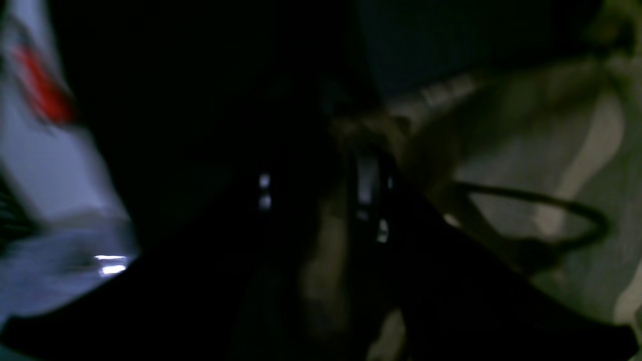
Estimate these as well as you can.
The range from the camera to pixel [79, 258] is 251 mm.
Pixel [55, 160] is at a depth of 261 mm.
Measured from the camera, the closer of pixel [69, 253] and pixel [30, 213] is pixel [69, 253].
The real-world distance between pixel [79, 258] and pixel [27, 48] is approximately 193 mm.
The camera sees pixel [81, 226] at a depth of 256 mm.
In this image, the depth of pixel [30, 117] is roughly 258 mm.
